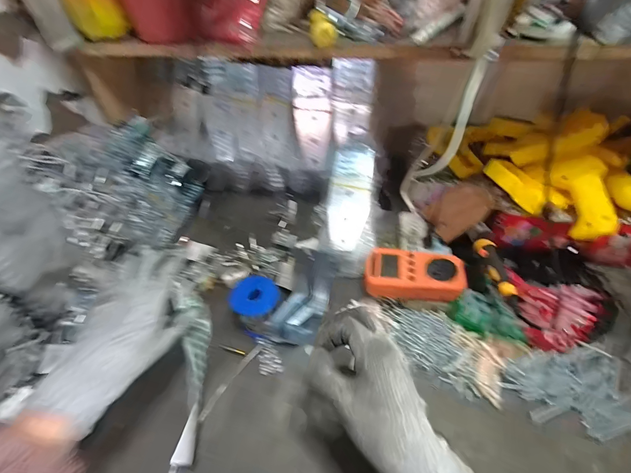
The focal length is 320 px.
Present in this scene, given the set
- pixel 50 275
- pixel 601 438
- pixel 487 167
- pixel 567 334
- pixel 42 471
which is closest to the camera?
pixel 42 471

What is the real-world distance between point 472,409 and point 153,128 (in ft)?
2.213

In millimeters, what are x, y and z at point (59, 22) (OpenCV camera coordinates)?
(-347, -290, 427)

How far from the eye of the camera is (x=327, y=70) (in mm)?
470

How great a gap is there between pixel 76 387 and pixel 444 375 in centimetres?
38.8

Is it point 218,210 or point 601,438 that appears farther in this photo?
point 218,210

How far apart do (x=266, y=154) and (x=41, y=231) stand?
344mm

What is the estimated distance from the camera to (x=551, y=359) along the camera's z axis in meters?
0.390

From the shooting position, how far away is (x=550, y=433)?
341mm

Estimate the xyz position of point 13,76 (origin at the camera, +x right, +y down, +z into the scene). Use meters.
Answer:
(-0.402, -0.213, 0.419)

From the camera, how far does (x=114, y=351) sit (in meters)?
0.295

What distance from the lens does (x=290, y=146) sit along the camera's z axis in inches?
21.59

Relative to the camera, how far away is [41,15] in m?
0.407

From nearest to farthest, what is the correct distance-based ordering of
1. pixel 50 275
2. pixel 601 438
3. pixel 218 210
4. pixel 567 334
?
pixel 601 438, pixel 567 334, pixel 50 275, pixel 218 210

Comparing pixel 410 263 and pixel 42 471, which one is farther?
pixel 410 263

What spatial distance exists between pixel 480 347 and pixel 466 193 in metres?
0.241

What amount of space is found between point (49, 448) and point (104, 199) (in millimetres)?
354

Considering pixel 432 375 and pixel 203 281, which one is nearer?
pixel 432 375

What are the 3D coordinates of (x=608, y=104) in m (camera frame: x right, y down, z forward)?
(0.549, -0.247, 0.592)

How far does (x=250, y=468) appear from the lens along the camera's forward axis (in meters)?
0.349

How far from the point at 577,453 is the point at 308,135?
53.1 cm

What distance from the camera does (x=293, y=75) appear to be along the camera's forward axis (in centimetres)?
48.0

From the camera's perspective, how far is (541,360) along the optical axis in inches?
15.35
